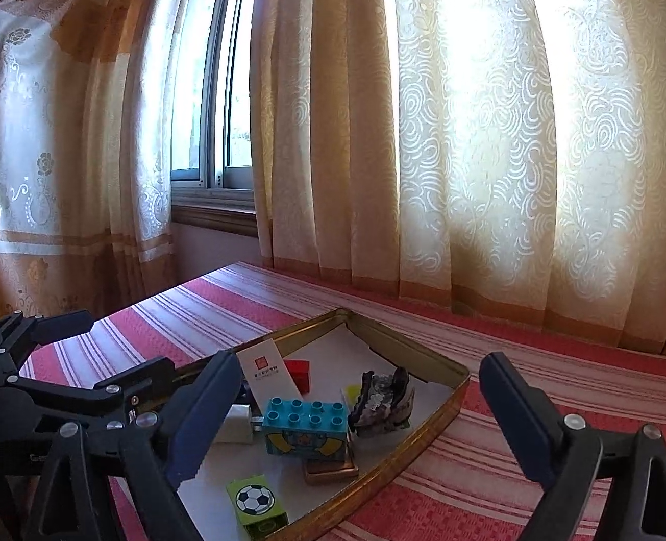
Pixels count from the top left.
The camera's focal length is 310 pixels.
The blue brick at (304, 425) is how far from the camera?
a) 106 millimeters
b) 53 millimeters
c) 27 millimeters
d) 209 millimeters
=> d
Straight-line distance, the blue brick at (304, 425) to the surface at (373, 395)?
a) 60 millimeters
b) 32 millimeters
c) 209 millimeters
d) 112 millimeters
=> a
I need the depth offset of the surface at (219, 191) relative to the surface at (373, 395), please.
a) 198 millimeters
b) 356 millimeters
c) 1150 millimeters
d) 640 millimeters
=> d
As seen in the photo, which lies farther from the camera: the tin tray at (405, 456) or the surface at (385, 19)?
a) the surface at (385, 19)
b) the tin tray at (405, 456)
=> a
How far does the surface at (141, 295) lie from the point of view of this shot?
a) 1916 millimeters
b) 898 millimeters
=> b
Which has the larger depth value, the surface at (109, 206) or the surface at (346, 135)?
a) the surface at (109, 206)
b) the surface at (346, 135)
=> a
